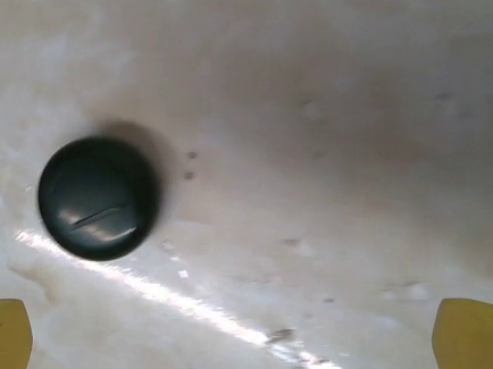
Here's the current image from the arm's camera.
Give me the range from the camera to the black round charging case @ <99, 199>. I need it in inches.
7 in.
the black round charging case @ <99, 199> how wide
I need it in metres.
0.05 m.
